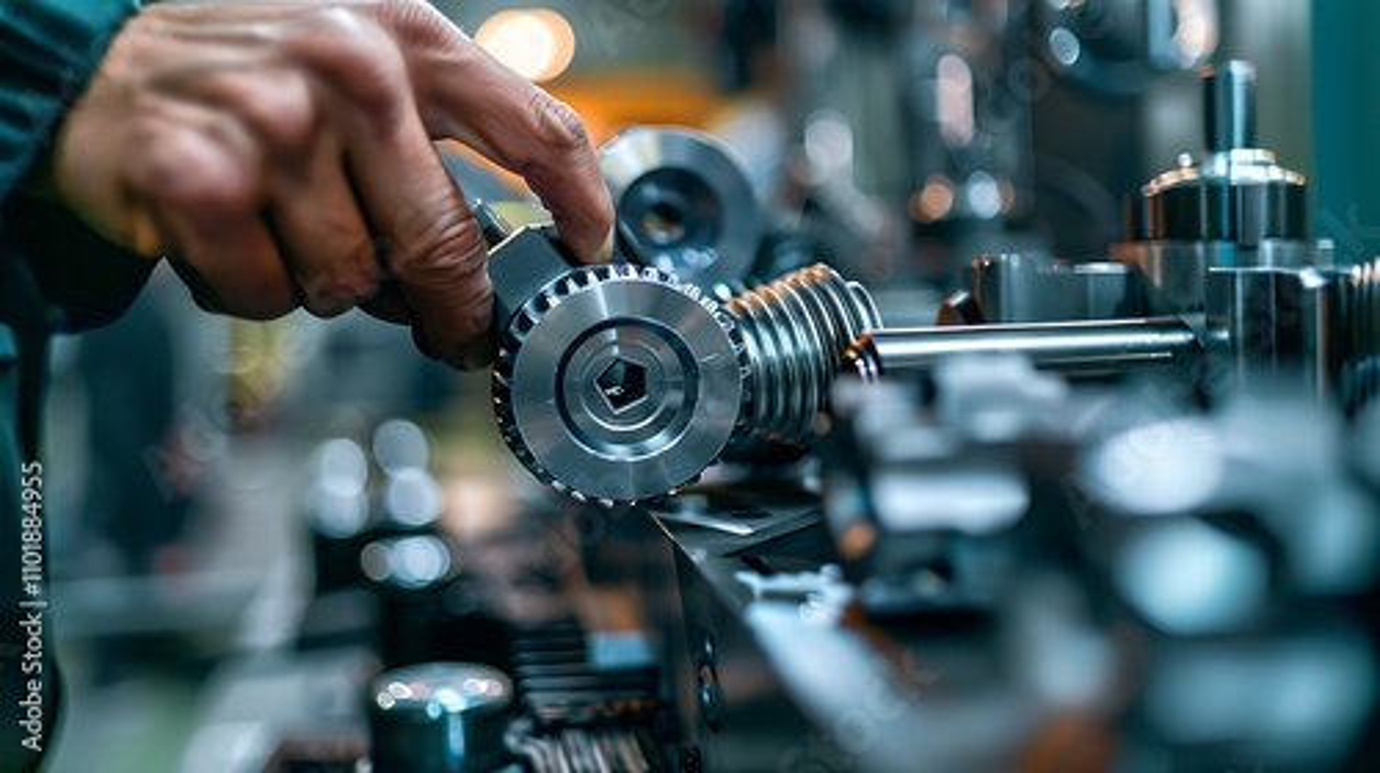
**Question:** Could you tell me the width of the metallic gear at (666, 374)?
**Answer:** In reality, the metallic gear at (666, 374) is 1.8 in wide.

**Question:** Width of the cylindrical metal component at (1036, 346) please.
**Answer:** The cylindrical metal component at (1036, 346) has a width of 0.3 in.

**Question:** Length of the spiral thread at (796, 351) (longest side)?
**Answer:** The actual length of the spiral thread at (796, 351) is close to 1.7 in.

